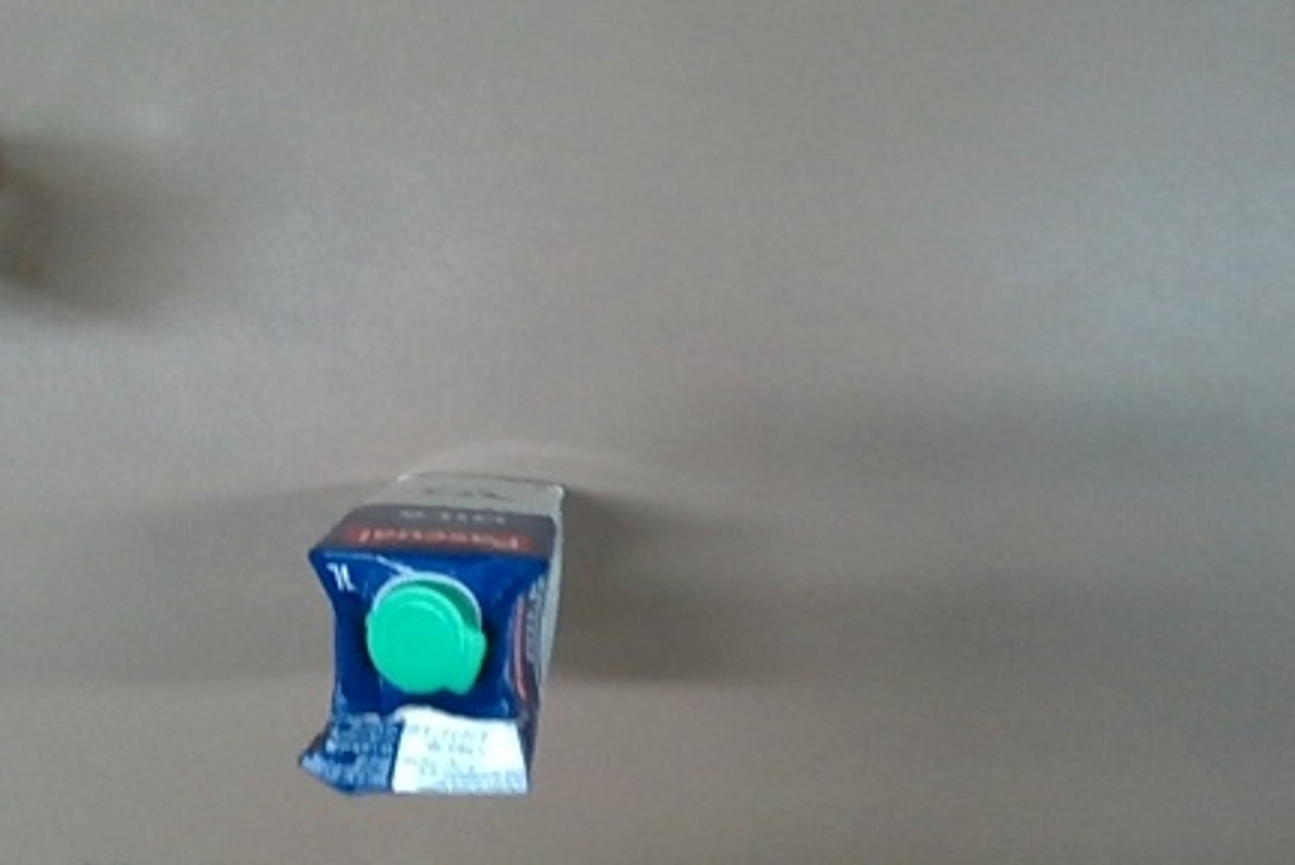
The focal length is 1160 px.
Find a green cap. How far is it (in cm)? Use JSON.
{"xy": [426, 624], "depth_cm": 33.1}
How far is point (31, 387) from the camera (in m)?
0.528
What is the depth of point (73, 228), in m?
0.517
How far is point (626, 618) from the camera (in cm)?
53.7
